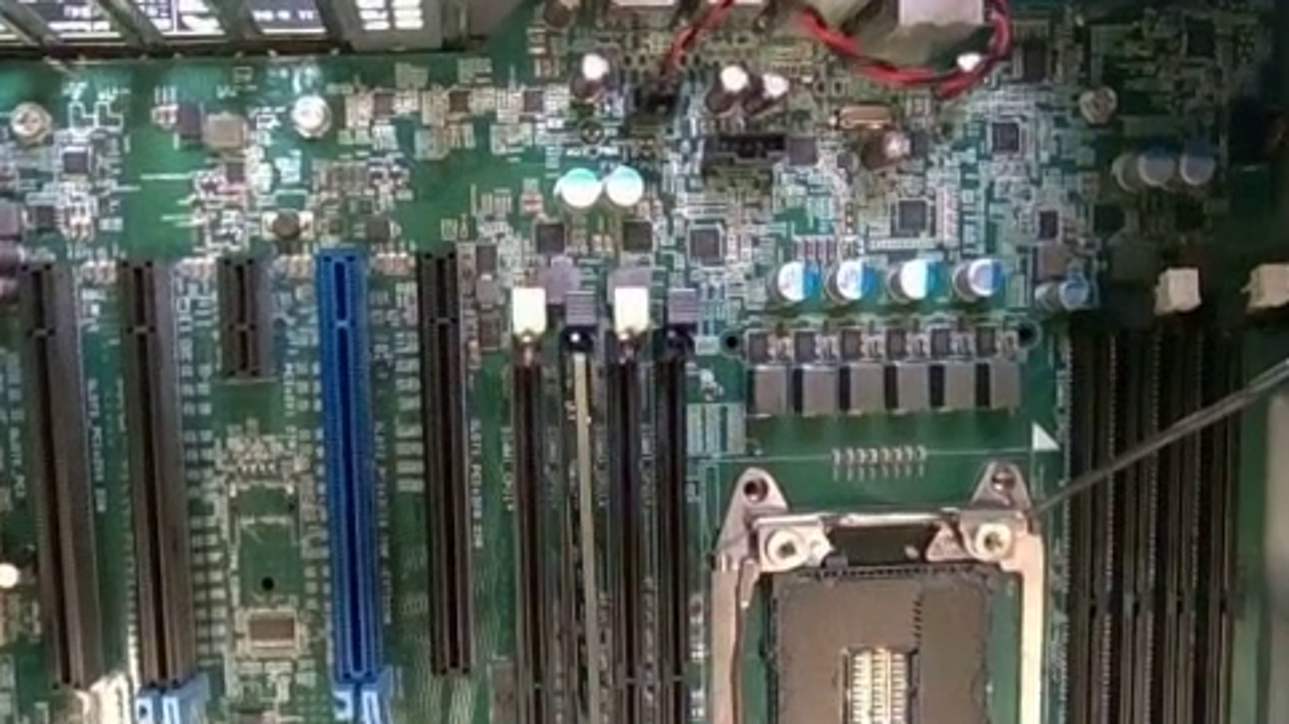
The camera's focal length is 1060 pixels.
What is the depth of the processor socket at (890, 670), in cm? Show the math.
Actual size ≈ 7.8 cm
Edges: (708, 674), (1040, 667)
Size in the image = √((1040 − 708)² + (674 − 667)²) = 332 px
Distance = focal length × actual size / size in the image = 1060 × 7.8 / 332 = 24.9 cm
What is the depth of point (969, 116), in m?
0.230
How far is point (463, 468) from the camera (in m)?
0.227
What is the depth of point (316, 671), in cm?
23.5
